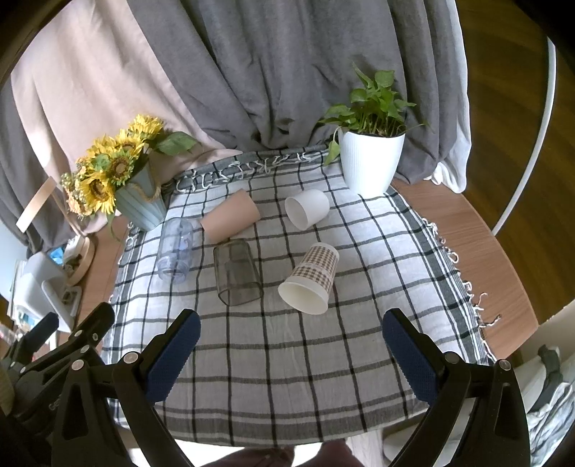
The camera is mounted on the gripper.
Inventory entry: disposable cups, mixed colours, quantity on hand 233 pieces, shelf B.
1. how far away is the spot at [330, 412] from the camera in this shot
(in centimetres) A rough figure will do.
23cm
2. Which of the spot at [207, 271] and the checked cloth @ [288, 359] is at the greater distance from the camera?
the spot at [207, 271]
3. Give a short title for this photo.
Cups lying on a tablecloth
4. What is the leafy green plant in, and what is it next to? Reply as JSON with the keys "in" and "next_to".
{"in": "white pot", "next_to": "grey curtain"}
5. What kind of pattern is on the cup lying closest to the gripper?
It has a woven-looking pattern of small brown and white checks, with a plain pale rim.
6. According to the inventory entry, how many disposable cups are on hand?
There are 233 pieces on hand.
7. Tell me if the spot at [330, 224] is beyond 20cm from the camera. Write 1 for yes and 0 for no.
1
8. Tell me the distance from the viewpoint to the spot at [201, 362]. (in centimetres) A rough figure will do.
29cm
